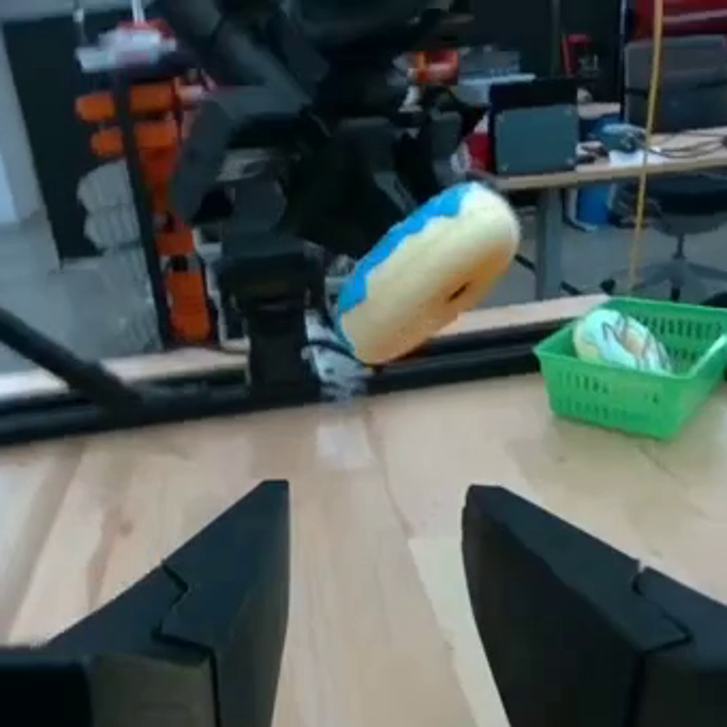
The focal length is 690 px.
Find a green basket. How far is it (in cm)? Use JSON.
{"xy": [638, 403], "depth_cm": 48.5}
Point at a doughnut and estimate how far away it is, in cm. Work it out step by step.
Position in the image: (428, 270)
Opposite edges: (342, 333), (511, 209)
Size in pixels = sqrt((511 - 342)^2 + (333 - 209)^2) = 210 px
True size ≈ 7.7 cm
Depth = focal length * true size / size in pixels = 690 * 7.7 / 210 = 25.3 cm
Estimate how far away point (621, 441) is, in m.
0.499
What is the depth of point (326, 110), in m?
0.281
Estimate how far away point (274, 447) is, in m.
0.550
